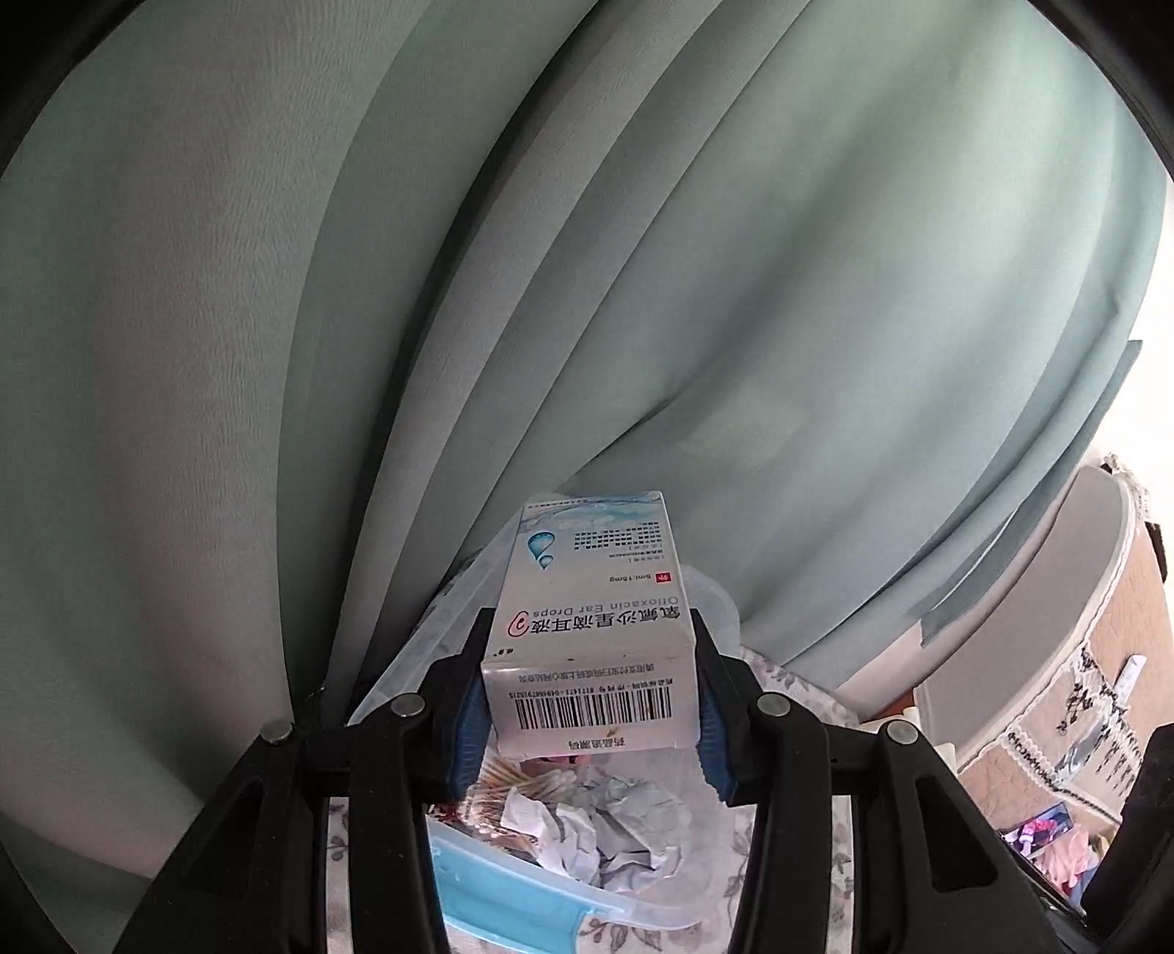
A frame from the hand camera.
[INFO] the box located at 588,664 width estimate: 4.5 cm
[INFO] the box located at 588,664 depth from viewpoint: 8.7 cm
